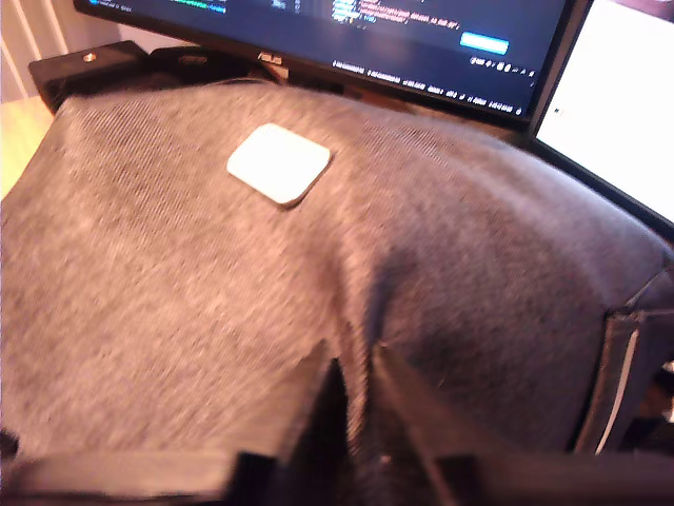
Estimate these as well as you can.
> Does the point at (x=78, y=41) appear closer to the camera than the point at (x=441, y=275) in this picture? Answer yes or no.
no
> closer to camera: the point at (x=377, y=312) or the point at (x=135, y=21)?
the point at (x=377, y=312)
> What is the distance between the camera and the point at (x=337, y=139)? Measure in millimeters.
about 177 mm
